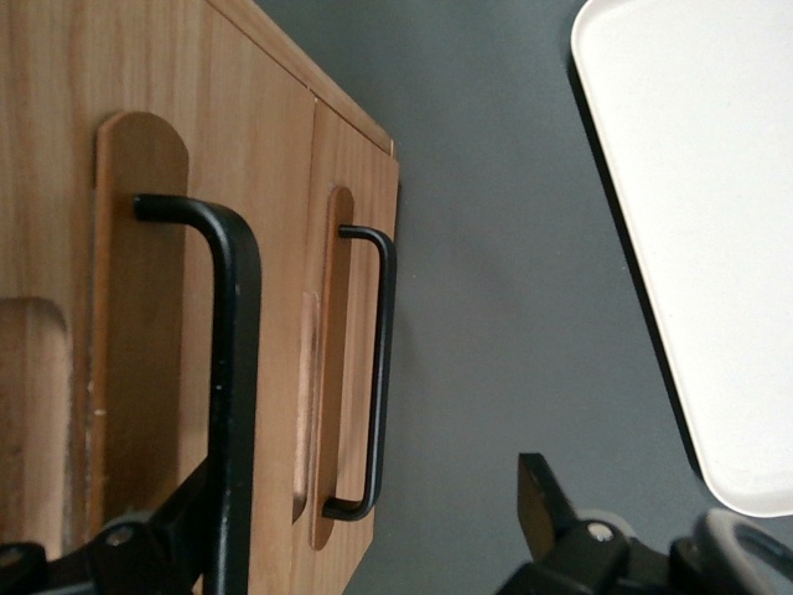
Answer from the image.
**Question:** Where in the image can you see a thin black handle?
**Answer:** 233,372

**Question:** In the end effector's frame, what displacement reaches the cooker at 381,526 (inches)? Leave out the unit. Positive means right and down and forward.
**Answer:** not in view

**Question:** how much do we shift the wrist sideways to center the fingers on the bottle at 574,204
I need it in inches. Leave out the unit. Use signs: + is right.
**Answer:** not in view

